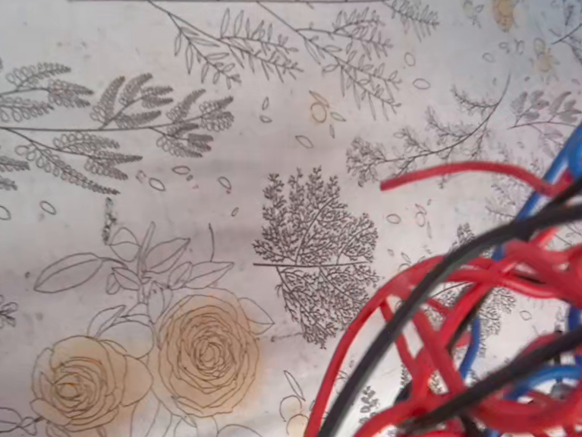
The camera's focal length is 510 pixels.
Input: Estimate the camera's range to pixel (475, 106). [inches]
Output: Pixel (475, 106) sits about 10.7 inches away.
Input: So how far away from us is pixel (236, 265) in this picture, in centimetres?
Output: 17.7 centimetres from the camera.
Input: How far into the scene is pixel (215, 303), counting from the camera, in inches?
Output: Roughly 6.6 inches from the viewpoint.
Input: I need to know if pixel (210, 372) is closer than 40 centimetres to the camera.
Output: yes
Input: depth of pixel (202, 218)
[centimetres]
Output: 17.3 centimetres, roughly.
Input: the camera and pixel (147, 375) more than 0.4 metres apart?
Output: no
